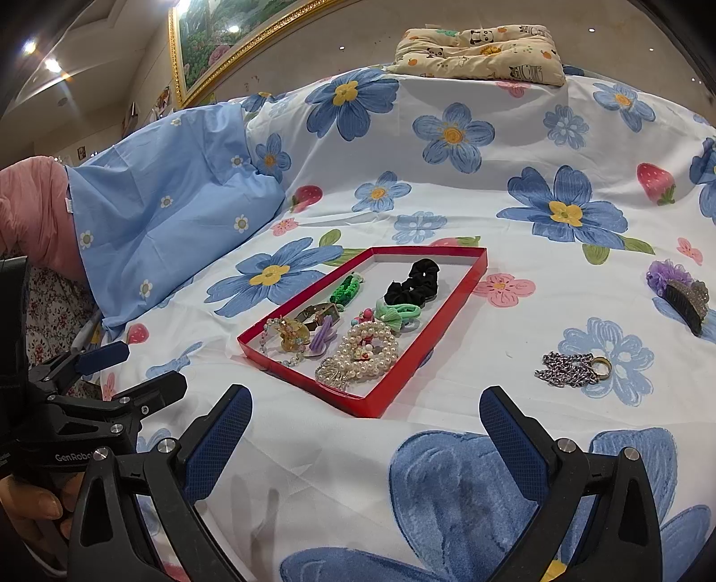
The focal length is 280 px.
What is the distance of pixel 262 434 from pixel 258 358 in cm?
12.6

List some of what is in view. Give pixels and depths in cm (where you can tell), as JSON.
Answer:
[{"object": "ring", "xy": [606, 368]}, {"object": "shallow red tray", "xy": [429, 331], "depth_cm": 23.7}, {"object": "black scrunchie", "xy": [413, 281], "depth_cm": 34.7}, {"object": "light blue pillow", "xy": [170, 210], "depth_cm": 65.4}, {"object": "small panda-print pillow", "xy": [479, 53]}, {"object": "purple-flowered hair clip", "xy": [680, 291]}]

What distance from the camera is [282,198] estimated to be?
77.9cm

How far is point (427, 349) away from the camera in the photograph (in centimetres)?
24.0

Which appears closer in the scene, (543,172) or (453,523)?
(453,523)

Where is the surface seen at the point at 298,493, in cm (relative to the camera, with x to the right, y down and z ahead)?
(-3.9, 11.0, 13.4)

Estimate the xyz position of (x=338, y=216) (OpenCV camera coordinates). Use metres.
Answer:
(-0.062, -0.219, 0.637)

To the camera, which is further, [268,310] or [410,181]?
[410,181]

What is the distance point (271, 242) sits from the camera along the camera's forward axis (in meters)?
0.65

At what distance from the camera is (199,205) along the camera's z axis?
659 millimetres

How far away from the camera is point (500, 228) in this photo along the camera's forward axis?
429 millimetres

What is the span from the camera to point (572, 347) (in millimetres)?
201

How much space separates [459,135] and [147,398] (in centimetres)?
66.2

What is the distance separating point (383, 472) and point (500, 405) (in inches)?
3.24

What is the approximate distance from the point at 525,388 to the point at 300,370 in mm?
213

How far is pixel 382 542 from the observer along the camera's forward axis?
4.12 inches

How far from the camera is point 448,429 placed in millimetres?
167

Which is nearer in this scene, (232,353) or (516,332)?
(516,332)
